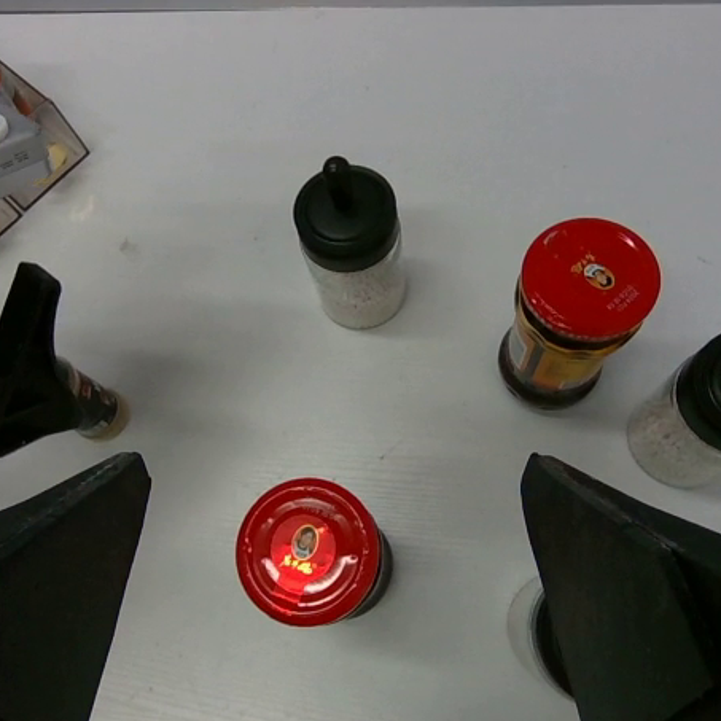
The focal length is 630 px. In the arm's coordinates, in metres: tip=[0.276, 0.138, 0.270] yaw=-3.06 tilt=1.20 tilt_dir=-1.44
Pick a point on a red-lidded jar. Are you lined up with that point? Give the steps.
Red-lidded jar: pixel (312, 549)
Spot straight below the gripper: (379, 530)
Offset right in the picture ≈ -0.031 m
Offset up in the picture ≈ -0.008 m
Picture right, in the arm's axes = (cos(yaw), sin(yaw)) = (cos(-3.06), sin(-3.06)) = (-0.997, -0.082)
Picture up, in the arm's axes = (-sin(yaw), cos(yaw)) = (0.082, -0.997)
Move = offset right · picture right + offset up · picture up = -0.031 · (-0.997, -0.082) + (-0.008) · (0.082, -0.997) = (0.030, 0.011) m
Target = tip + move = (0.276, 0.138) + (0.030, 0.011) = (0.306, 0.149) m
Length of the move = √(0.030² + 0.011²) = 0.032 m
Lined up (within 0.02 m)? 0.032 ≥ 0.02, so no
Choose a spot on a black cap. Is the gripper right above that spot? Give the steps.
Black cap: pixel (344, 207)
Spot straight below the gripper: (379, 530)
Offset right in the picture ≈ -0.017 m
Offset up in the picture ≈ 0.183 m
Picture right, in the arm's axes = (cos(yaw), sin(yaw)) = (cos(-3.06), sin(-3.06)) = (-0.997, -0.082)
Picture up, in the arm's axes = (-sin(yaw), cos(yaw)) = (0.082, -0.997)
Move = offset right · picture right + offset up · picture up = -0.017 · (-0.997, -0.082) + 0.183 · (0.082, -0.997) = (0.032, -0.181) m
Target = tip + move = (0.276, 0.138) + (0.032, -0.181) = (0.308, -0.043) m
Length of the move = √(0.032² + (-0.181)²) = 0.184 m
Lined up (within 0.02 m)? 0.184 ≥ 0.02, so no
